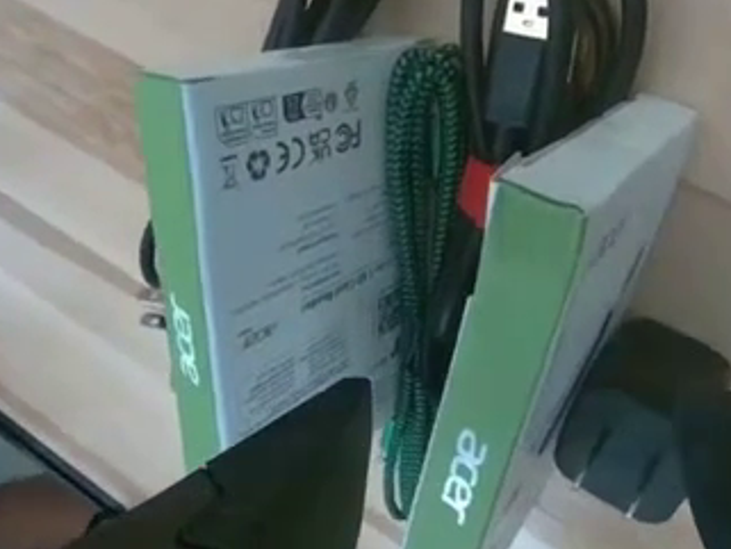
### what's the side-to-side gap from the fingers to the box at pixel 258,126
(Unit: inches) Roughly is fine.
left 2 in

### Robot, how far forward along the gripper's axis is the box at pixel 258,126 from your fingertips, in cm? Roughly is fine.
6 cm

